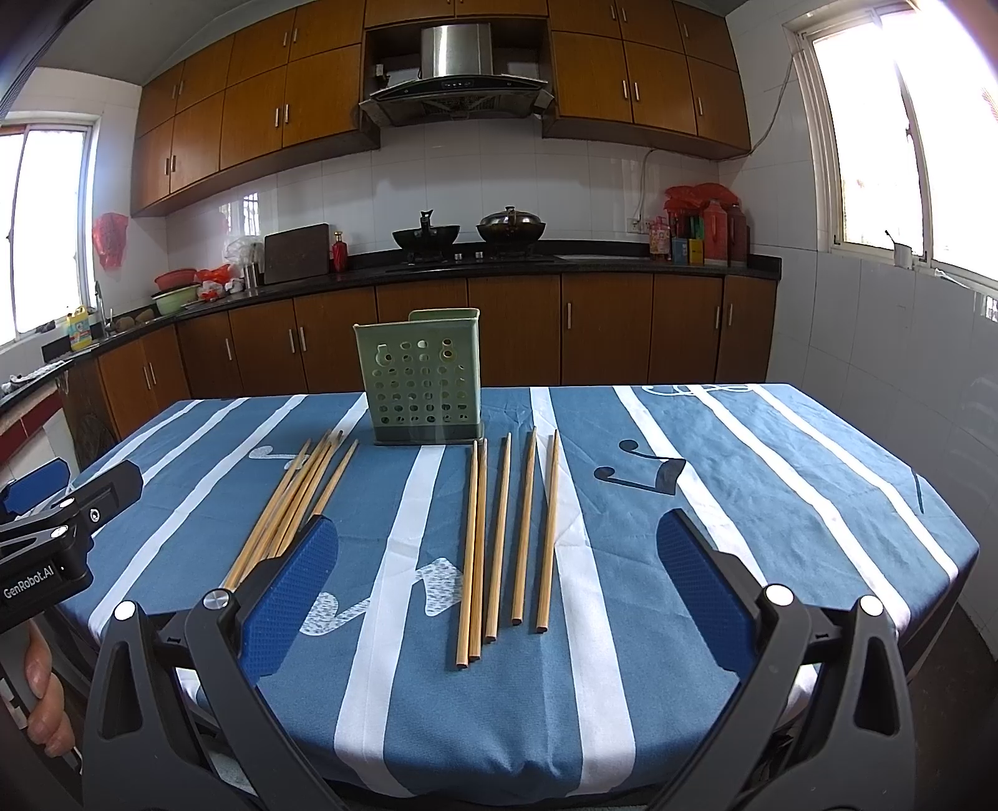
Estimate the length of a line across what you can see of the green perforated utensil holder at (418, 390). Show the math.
Actual size ≈ 13.0 cm
Edges: (363, 381), (480, 374)
Size in pixels = sqrt((480 - 363)^2 + (381 - 374)^2) = 117 px
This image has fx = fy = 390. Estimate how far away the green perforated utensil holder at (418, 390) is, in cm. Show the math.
Depth = focal length * actual size / size in pixels = 390 * 13.0 / 117 = 43.3 cm
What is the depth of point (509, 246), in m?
1.660
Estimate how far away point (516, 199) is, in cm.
186.6
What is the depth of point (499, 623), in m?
0.216
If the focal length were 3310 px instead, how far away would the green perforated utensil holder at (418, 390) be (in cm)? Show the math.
Depth = focal length * actual size / size in pixels = 3310 * 13.0 / 117 = 367.8 cm
